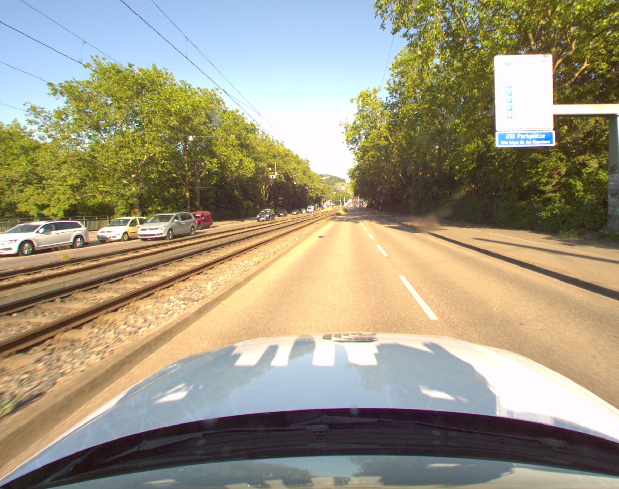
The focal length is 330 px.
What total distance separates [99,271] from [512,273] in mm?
9372

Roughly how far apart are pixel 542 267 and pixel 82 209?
128 feet

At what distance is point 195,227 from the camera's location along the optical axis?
82.2 ft

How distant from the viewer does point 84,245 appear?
19332mm

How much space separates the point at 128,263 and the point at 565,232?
1483 cm

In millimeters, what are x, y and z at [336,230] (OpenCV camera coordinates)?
(1864, -911, 21417)

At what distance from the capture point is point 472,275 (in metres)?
7.06

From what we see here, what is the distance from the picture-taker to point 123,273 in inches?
313

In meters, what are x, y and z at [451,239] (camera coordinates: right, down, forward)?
(6.24, -0.19, 13.95)

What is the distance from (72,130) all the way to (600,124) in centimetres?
3719

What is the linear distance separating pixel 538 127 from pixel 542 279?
6472 mm

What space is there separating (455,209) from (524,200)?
33.8 feet

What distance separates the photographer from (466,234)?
14686 mm

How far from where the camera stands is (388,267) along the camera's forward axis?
826cm

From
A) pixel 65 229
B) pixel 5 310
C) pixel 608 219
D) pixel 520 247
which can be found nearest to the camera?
pixel 5 310

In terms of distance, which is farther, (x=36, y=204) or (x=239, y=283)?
(x=36, y=204)

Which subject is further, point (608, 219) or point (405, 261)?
point (608, 219)

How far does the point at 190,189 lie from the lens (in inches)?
1810

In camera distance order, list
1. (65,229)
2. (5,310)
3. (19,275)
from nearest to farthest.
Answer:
(5,310) → (19,275) → (65,229)

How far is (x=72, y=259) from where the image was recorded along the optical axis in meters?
10.7

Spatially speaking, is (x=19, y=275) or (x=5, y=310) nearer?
(x=5, y=310)

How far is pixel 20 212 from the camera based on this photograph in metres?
30.9

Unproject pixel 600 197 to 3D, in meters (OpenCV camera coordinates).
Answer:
(11.90, -1.83, 12.19)
